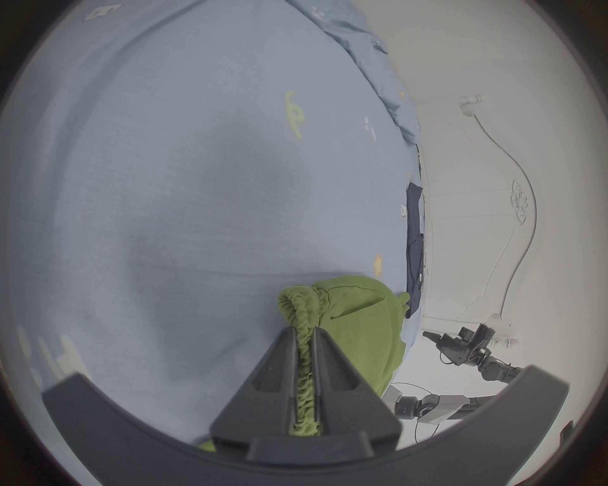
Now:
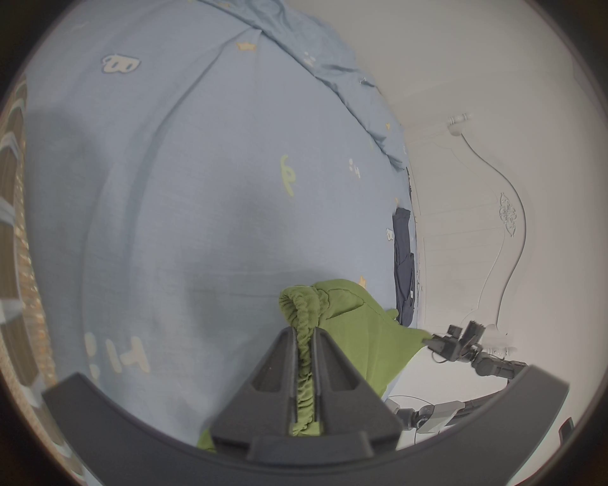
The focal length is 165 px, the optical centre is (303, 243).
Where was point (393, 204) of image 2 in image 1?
[406, 178]
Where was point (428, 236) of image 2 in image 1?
[437, 218]
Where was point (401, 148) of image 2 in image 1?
[413, 121]
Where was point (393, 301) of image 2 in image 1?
[403, 284]
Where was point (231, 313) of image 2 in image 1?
[204, 301]
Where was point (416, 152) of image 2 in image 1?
[426, 130]
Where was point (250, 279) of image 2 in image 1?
[235, 249]
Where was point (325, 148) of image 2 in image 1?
[338, 98]
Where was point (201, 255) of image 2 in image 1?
[155, 207]
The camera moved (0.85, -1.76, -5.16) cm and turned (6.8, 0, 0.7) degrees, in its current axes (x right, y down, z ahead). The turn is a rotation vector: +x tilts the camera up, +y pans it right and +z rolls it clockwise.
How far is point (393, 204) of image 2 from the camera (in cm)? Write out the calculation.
In image 1: (406, 178)
Lens distortion: too large to triangulate
Depth ≈ 52.3 cm
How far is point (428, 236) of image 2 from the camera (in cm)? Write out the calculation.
In image 1: (437, 218)
Lens distortion: too large to triangulate
Depth ≈ 79.3 cm
